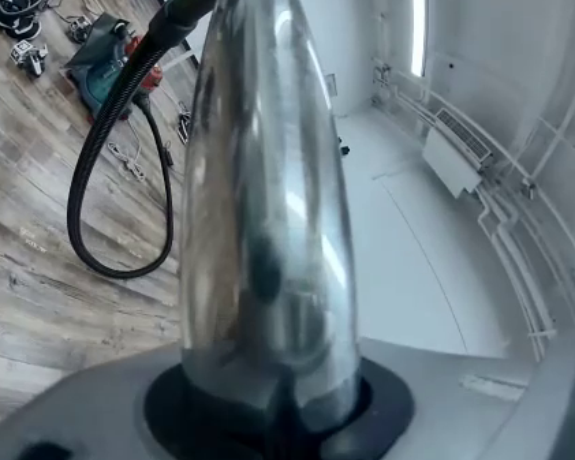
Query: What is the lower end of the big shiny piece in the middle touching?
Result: A black ring
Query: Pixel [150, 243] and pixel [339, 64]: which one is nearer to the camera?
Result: pixel [150, 243]
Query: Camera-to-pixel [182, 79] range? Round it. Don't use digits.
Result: one hundred ninety-nine centimetres
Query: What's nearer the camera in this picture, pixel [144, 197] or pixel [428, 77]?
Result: pixel [144, 197]
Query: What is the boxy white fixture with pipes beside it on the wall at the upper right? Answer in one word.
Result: Radiator
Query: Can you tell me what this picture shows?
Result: A wide-angle view of a room with a shiny tapered metal cylinder in the middle, a looped black hose and some equipment on a wood-grain surface to the left, and pale walls with pipes and a radiator to the right.
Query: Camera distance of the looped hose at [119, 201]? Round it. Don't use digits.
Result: eighty-six centimetres
